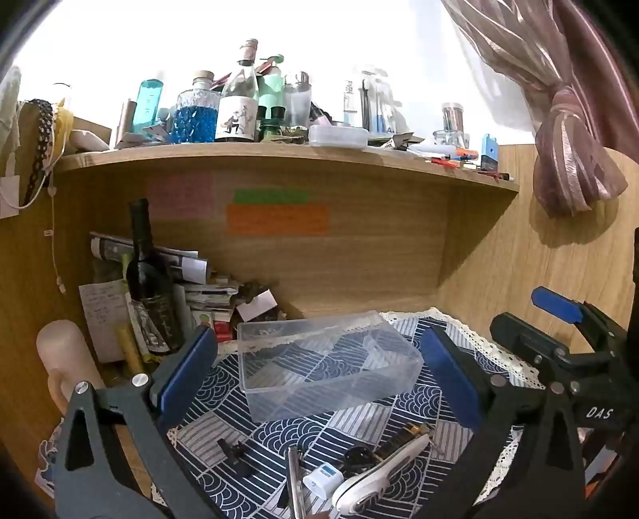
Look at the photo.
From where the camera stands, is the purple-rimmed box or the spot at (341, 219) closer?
not in this picture
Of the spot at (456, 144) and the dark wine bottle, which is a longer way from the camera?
spot at (456, 144)
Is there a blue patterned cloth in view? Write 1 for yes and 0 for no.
1
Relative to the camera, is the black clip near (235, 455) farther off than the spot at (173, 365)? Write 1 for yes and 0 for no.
1
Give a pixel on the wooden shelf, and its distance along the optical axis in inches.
(287, 151), 9.5 inches
